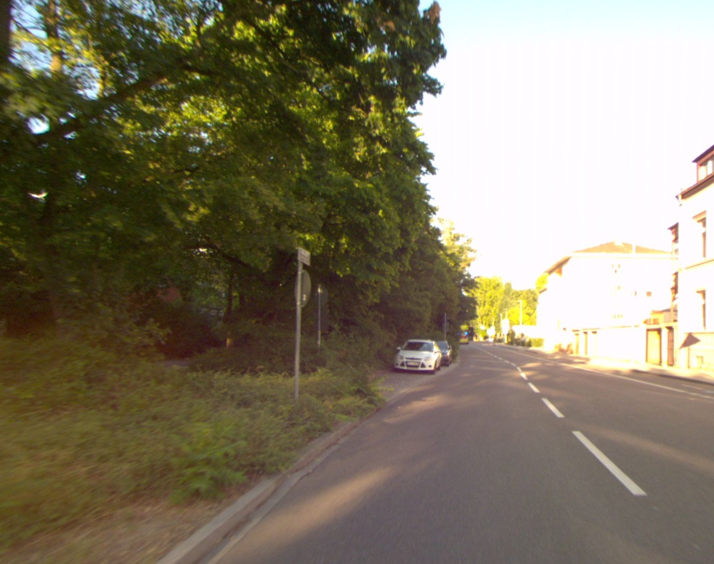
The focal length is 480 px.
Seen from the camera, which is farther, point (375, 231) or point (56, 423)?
point (375, 231)

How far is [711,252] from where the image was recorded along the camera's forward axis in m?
20.5

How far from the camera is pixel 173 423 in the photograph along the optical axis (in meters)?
6.39

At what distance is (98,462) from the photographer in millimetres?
4825

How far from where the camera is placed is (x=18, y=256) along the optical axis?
7996 millimetres

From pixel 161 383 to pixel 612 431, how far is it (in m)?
7.60

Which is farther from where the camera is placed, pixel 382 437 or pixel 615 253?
pixel 615 253

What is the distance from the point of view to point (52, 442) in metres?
5.00

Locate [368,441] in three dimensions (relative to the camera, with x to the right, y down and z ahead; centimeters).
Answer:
(24, 258, 770)

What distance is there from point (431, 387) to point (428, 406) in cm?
471

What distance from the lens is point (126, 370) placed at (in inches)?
343

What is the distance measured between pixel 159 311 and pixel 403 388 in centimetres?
1717

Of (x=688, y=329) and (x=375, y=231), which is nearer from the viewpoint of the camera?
(x=375, y=231)

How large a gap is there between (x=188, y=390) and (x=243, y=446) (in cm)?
329

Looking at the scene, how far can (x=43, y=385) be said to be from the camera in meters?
7.21

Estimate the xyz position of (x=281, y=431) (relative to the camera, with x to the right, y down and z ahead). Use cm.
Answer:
(-95, 203, 670)

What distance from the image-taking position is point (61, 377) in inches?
298

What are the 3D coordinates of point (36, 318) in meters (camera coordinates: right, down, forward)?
(-13.03, 1.78, 23.83)

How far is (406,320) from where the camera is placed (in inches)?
1057

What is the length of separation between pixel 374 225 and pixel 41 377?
8.61 m

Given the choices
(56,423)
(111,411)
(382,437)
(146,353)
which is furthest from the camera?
(146,353)

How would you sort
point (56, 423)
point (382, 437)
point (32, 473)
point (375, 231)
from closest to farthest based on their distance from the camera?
point (32, 473)
point (56, 423)
point (382, 437)
point (375, 231)

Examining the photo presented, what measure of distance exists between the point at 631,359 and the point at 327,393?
28.7 meters
